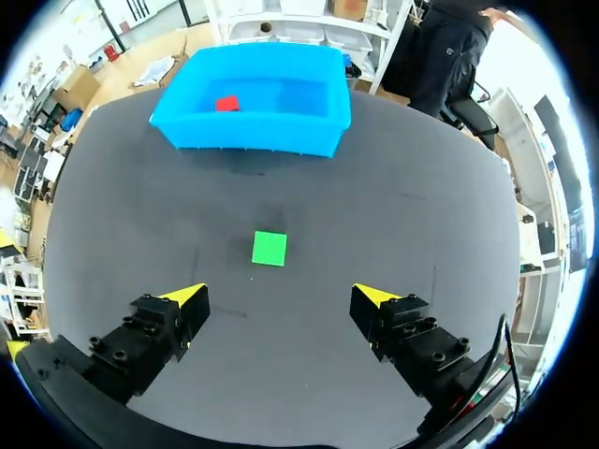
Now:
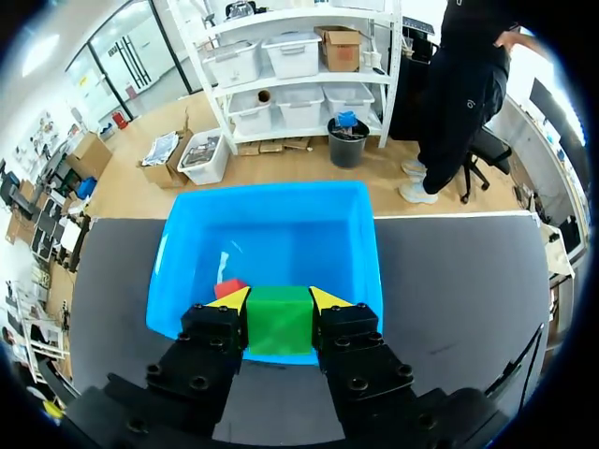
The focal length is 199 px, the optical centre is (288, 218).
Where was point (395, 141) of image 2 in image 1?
[387, 92]
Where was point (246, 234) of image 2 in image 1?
[245, 86]
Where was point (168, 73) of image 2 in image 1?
[167, 7]
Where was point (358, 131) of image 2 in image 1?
[351, 72]
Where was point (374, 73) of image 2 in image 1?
[377, 27]
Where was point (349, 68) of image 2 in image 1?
[353, 17]
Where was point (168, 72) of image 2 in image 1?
[168, 6]
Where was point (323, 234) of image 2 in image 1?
[306, 89]
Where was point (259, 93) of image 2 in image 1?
[262, 24]
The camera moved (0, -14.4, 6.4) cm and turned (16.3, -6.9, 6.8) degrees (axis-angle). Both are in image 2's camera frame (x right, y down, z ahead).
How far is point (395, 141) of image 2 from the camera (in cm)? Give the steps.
In image 1: (387, 92)
Lens distortion: too large to triangulate
Estimated depth ≈ 130.3 cm
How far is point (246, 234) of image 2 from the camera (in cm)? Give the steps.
In image 1: (245, 86)
Lens distortion: too large to triangulate
Estimated depth ≈ 25.5 cm
